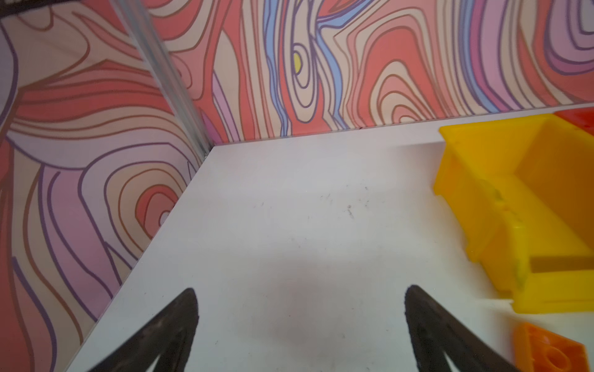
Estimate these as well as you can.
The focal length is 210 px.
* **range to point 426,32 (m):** 0.362
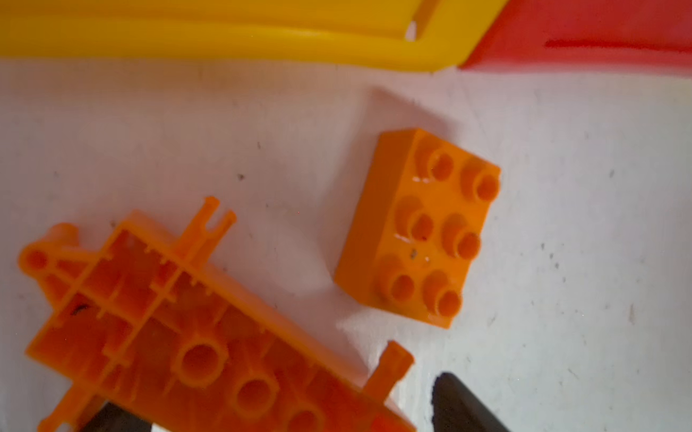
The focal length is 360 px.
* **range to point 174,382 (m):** 0.076
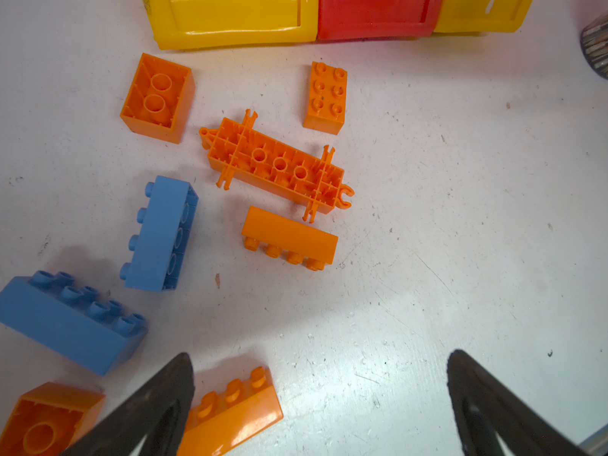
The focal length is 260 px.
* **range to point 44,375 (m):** 0.161
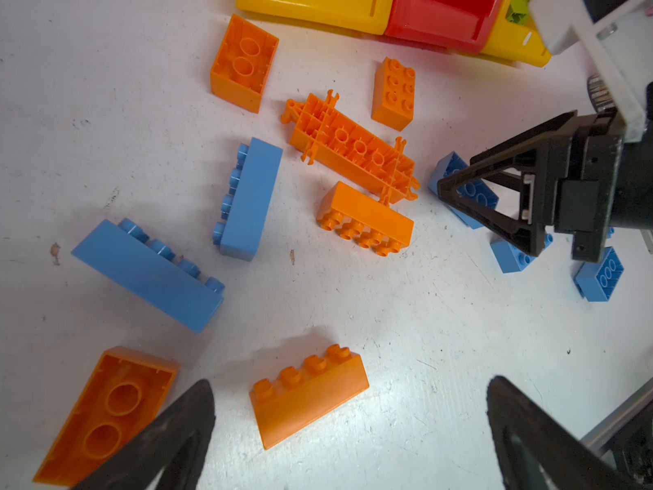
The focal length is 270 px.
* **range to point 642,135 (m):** 0.128
